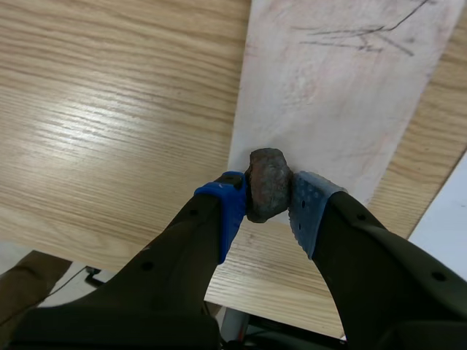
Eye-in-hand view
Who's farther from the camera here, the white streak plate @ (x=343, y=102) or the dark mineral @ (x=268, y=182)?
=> The dark mineral.
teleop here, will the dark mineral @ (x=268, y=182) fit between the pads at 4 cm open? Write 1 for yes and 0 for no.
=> 1
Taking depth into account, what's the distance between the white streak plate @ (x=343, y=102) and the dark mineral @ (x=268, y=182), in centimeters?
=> ~4.6 cm.
